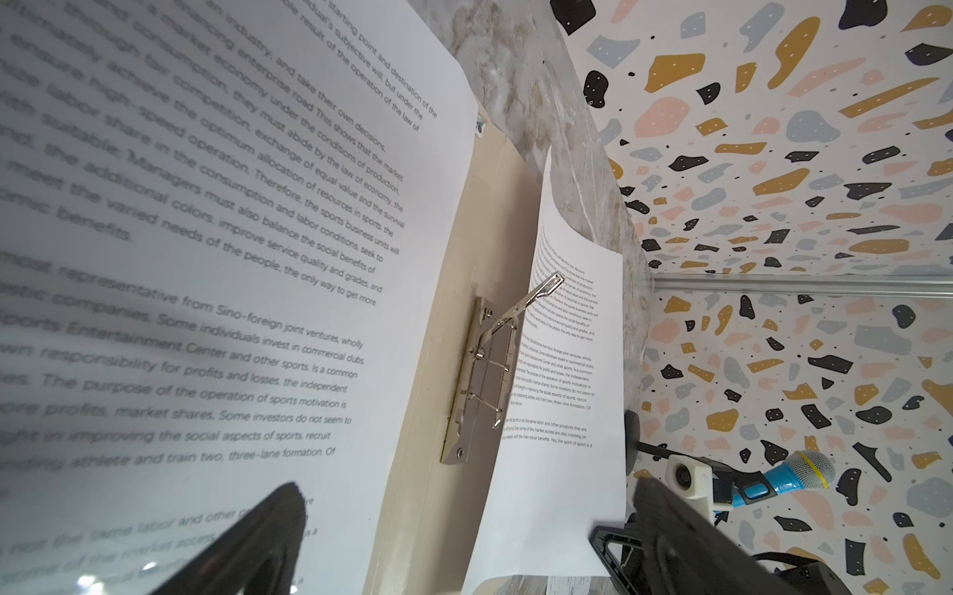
Is the separation between the raised clip at [495, 371] and the tool tip below 30 centimetres? Answer yes or no. Answer: Yes
